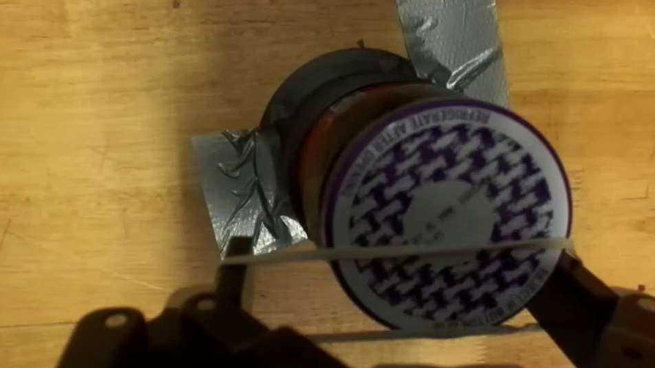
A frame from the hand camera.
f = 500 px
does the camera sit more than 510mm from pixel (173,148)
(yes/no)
no
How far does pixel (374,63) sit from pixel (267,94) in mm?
55mm
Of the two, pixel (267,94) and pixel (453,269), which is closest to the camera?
pixel (453,269)
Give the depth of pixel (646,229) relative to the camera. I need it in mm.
287mm
